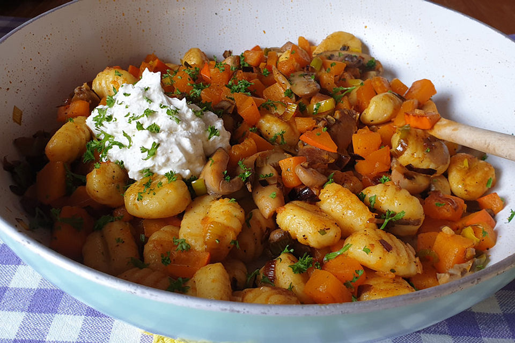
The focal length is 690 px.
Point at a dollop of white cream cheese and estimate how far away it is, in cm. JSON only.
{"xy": [156, 129], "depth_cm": 35.9}
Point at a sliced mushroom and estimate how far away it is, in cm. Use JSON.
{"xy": [219, 175], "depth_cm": 35.6}
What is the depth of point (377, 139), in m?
0.39
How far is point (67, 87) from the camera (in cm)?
42.2
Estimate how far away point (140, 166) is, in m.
0.36
